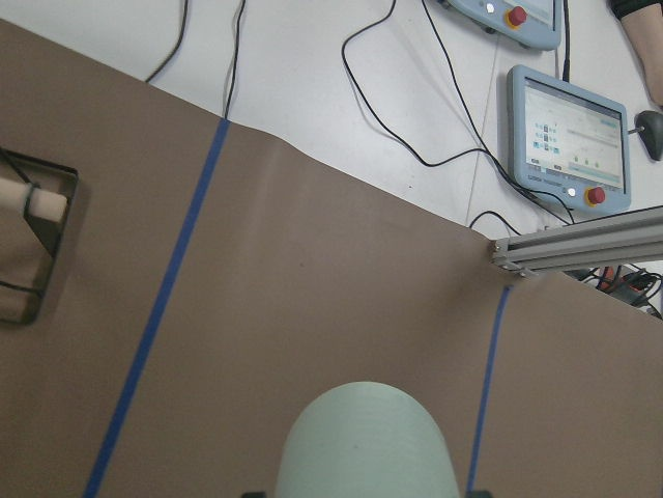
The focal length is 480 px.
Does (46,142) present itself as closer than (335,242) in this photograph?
Yes

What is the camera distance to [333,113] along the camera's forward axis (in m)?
0.659

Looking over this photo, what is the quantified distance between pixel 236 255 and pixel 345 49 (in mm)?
380

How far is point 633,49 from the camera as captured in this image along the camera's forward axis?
3.369 feet

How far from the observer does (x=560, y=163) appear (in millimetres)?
820

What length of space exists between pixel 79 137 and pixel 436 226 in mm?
388

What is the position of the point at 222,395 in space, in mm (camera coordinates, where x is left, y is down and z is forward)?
(100, 133, 441)

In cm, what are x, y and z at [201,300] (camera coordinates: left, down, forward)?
(12.0, 4.5, 44.4)

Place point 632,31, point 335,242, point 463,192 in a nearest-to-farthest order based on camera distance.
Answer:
1. point 335,242
2. point 463,192
3. point 632,31

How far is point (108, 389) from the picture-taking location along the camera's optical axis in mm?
400

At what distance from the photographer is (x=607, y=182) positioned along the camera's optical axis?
87.4 cm

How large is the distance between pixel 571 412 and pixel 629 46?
0.819 meters

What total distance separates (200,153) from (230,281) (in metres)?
0.126

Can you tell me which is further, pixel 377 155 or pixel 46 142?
pixel 377 155

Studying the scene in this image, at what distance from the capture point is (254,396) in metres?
0.455

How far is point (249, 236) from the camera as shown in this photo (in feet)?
1.549

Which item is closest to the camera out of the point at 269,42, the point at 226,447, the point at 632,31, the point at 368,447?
the point at 368,447

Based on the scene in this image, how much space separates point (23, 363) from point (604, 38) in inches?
44.72

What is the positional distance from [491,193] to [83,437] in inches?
25.47

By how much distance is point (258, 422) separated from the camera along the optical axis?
0.454 metres

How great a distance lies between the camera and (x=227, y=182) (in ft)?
1.539

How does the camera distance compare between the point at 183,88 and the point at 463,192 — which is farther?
the point at 463,192

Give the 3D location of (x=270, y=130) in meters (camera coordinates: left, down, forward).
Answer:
(0.077, -0.153, 0.611)
